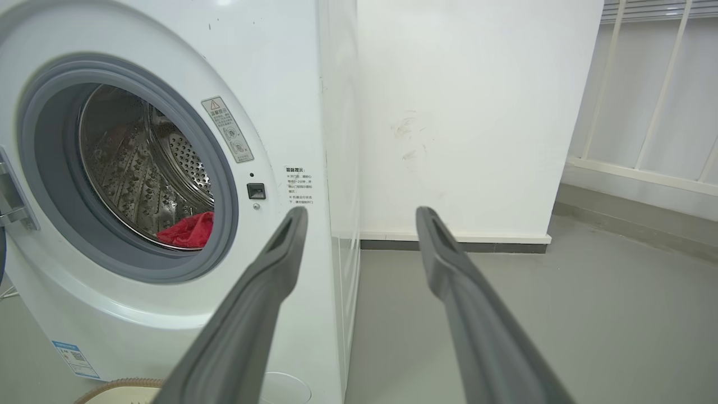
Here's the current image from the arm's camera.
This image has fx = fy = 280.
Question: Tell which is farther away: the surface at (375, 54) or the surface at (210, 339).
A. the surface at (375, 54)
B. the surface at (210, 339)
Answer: A. the surface at (375, 54)

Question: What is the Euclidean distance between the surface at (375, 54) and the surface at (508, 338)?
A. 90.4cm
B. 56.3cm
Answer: A. 90.4cm

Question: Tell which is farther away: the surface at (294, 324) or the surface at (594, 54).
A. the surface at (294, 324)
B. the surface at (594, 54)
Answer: B. the surface at (594, 54)

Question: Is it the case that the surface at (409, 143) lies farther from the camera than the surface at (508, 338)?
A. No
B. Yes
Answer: B. Yes

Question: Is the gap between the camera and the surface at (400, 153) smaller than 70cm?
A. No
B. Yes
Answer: A. No

